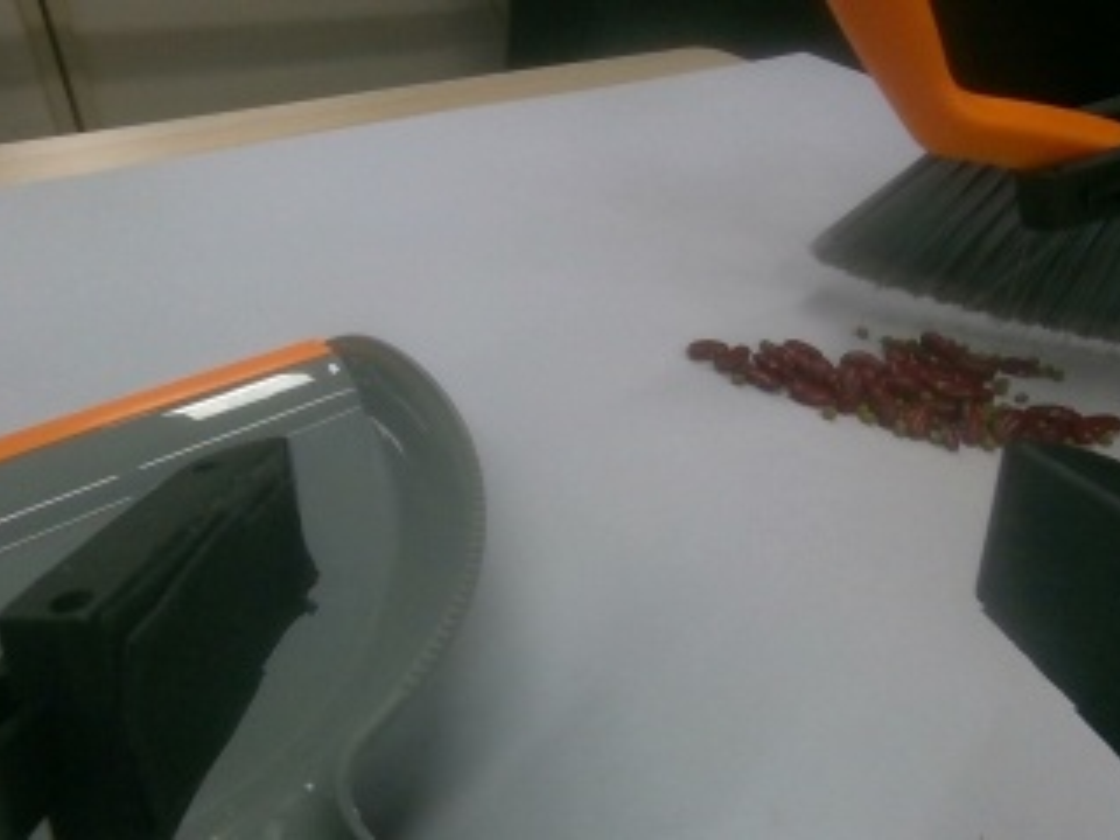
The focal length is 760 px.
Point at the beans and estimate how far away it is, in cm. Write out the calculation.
Pixel: (911, 372)
Endpoints: (760, 345), (1116, 436)
Span in pixels = sqrt((1116 - 760)^2 + (436 - 345)^2) = 367 px
Physical span ≈ 12.9 cm
Depth = focal length * physical span / span in pixels = 760 * 12.9 / 367 = 26.7 cm
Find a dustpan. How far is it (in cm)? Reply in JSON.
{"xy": [351, 435], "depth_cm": 22.3}
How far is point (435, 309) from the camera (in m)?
0.282
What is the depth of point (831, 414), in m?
0.259
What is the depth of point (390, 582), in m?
0.188
